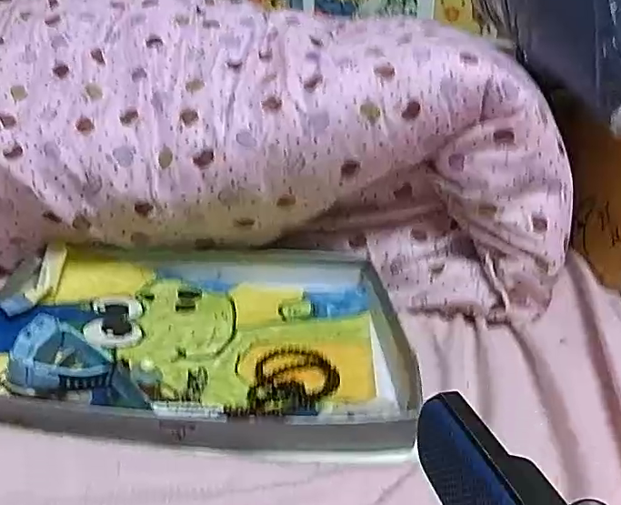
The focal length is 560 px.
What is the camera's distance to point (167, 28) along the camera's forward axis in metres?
0.58

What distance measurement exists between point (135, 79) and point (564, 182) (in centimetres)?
45.2

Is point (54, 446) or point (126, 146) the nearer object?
point (54, 446)

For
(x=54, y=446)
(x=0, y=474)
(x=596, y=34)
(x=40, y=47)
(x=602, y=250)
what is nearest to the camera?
(x=0, y=474)

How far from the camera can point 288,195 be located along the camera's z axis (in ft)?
1.71

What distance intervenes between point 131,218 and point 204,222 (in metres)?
0.07

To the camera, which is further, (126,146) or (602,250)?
(602,250)

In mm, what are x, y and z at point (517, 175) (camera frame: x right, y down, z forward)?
(207, -73, 521)

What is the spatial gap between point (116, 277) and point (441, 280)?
13.09 inches

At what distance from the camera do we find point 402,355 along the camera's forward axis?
442 millimetres

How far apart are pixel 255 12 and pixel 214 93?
180mm

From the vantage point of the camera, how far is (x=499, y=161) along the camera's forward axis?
521mm

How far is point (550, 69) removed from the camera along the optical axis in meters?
0.58

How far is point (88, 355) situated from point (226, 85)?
29.8cm

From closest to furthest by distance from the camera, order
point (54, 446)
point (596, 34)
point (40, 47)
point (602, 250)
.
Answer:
point (54, 446)
point (596, 34)
point (40, 47)
point (602, 250)

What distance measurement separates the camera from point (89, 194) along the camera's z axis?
0.49 m

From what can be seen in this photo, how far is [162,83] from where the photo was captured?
0.53 m

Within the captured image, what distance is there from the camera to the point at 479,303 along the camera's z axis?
1.742ft

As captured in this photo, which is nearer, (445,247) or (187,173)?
(187,173)

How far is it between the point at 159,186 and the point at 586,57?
0.46m

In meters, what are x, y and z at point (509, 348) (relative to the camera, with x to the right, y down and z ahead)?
(0.185, 0.086, 0.485)

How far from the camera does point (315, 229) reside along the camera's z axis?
23.53 inches

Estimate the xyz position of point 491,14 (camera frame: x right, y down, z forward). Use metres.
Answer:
(0.305, -0.368, 0.806)
